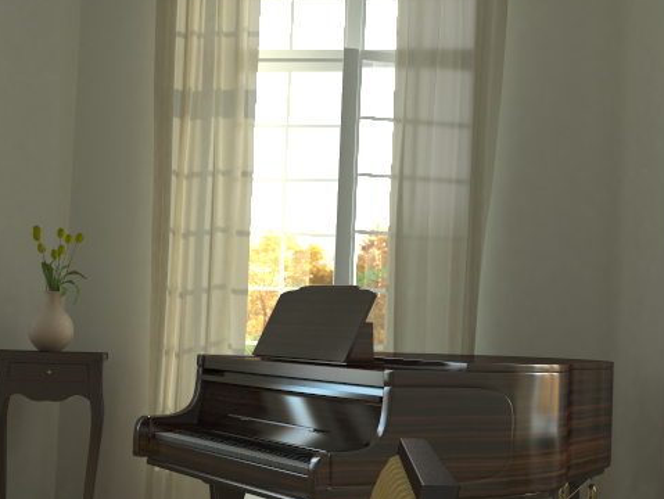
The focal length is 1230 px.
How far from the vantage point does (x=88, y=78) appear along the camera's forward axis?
21.7ft

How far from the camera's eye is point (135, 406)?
6.42 meters

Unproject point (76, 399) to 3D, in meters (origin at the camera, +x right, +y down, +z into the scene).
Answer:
(-1.30, 0.77, 6.51)

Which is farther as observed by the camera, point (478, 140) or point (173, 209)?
point (173, 209)

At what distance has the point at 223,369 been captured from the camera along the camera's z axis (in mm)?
4851

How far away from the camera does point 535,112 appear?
19.5ft

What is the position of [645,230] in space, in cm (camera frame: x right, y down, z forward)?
(145, -9, 559)

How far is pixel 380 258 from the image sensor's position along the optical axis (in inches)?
245

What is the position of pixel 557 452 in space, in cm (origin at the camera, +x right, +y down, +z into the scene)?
(77, 70, 416)

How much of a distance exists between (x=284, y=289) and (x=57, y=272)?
1.16 m

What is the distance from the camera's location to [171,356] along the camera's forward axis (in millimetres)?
6190

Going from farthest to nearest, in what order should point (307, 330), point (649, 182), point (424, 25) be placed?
point (424, 25) > point (649, 182) > point (307, 330)

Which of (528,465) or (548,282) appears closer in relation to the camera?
(528,465)

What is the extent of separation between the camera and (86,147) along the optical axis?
6598 millimetres

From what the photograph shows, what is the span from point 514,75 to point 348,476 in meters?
2.91

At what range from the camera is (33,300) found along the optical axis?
649 cm

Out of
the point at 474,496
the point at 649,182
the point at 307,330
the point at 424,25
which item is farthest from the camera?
the point at 424,25

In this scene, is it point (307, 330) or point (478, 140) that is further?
point (478, 140)

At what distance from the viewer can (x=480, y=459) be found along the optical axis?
154 inches

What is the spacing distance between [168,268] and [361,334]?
2259 mm

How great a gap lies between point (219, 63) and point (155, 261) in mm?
1037

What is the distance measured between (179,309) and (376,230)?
1.04 m

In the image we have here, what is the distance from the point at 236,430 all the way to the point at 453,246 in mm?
1674
